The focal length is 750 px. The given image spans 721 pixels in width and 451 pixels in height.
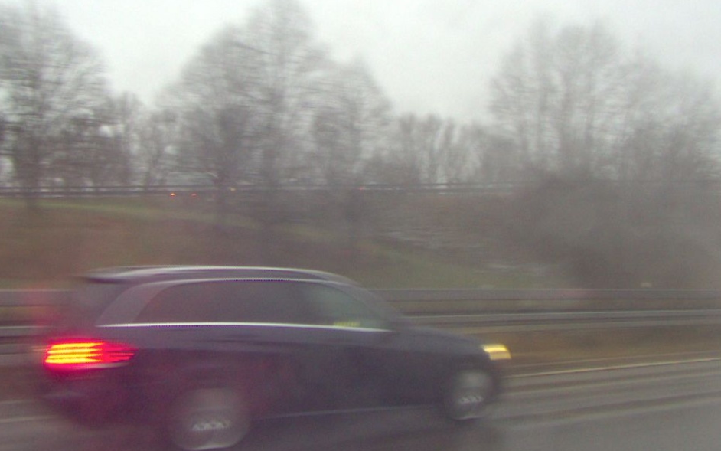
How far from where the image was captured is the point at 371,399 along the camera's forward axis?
6937mm

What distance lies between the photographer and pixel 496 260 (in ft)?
167

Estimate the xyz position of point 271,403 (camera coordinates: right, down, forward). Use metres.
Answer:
(-0.76, 1.44, 6.27)

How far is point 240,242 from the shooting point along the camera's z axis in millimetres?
44756

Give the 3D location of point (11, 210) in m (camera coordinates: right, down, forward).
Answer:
(-21.03, -0.96, 43.55)

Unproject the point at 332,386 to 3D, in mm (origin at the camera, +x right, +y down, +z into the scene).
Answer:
(-256, 1359, 6591)

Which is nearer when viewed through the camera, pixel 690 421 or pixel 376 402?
pixel 376 402

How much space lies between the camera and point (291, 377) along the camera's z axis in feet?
20.5

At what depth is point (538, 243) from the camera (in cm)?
5191

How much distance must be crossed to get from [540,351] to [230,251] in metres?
30.8

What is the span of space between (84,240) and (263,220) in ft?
30.2

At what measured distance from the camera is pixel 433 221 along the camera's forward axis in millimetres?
56000

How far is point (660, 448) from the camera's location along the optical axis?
21.8ft

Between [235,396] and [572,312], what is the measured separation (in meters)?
10.1

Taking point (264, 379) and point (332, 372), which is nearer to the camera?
point (264, 379)

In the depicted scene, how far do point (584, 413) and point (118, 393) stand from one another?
4928 mm

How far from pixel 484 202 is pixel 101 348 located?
53.5m

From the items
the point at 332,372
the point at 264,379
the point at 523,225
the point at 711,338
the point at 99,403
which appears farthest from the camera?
the point at 523,225

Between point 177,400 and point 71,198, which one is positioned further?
point 71,198

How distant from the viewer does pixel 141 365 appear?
18.2 feet

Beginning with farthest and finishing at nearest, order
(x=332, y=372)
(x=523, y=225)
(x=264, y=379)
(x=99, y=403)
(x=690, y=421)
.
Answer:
(x=523, y=225), (x=690, y=421), (x=332, y=372), (x=264, y=379), (x=99, y=403)

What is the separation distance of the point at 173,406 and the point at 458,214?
169ft

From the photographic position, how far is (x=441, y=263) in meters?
49.2
